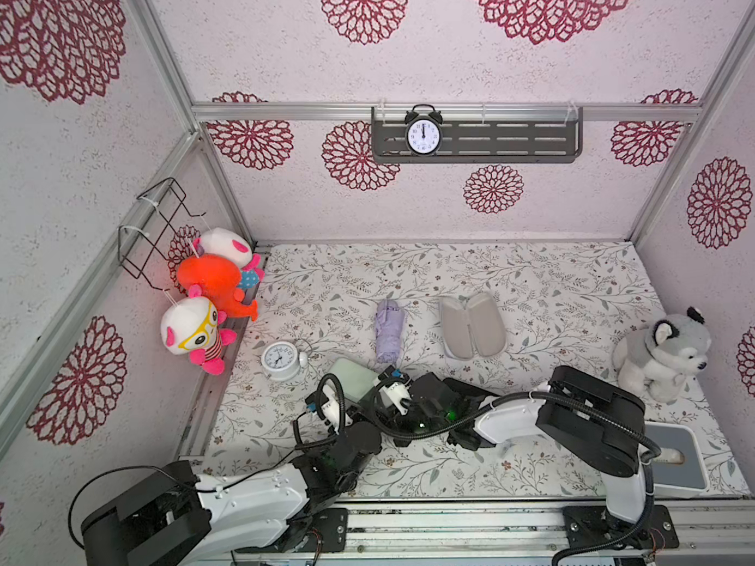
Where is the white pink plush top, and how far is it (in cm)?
(235, 246), 96.0 cm
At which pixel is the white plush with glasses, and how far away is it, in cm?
(191, 325), 81.9 cm
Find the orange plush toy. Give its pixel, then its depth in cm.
(205, 274), 91.2 cm
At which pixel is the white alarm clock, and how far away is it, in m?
(280, 360), 0.945 m
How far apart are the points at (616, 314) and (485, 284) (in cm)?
35.3
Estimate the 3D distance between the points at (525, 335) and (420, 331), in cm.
27.0
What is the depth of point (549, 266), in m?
1.187
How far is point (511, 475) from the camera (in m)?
0.821
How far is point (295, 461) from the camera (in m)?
0.639
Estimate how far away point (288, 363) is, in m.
0.941
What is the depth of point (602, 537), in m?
0.744
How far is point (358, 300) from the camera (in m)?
1.101
